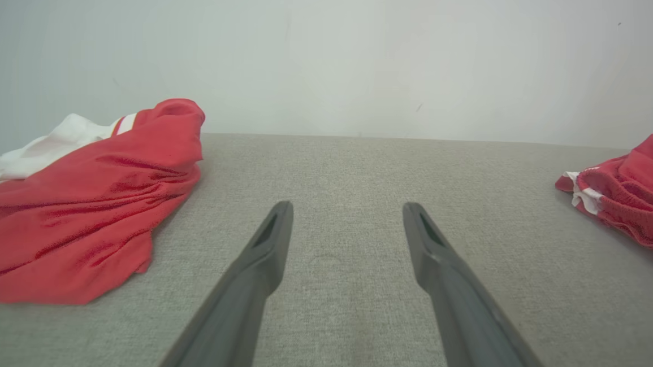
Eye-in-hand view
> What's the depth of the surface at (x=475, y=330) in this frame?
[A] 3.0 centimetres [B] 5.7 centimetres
[B]
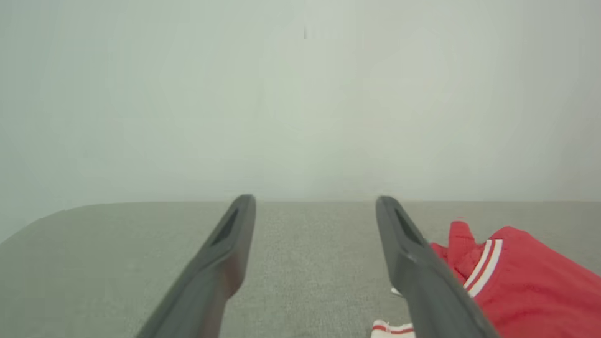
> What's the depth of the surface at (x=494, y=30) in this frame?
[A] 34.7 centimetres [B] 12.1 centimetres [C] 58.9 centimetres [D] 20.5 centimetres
[C]
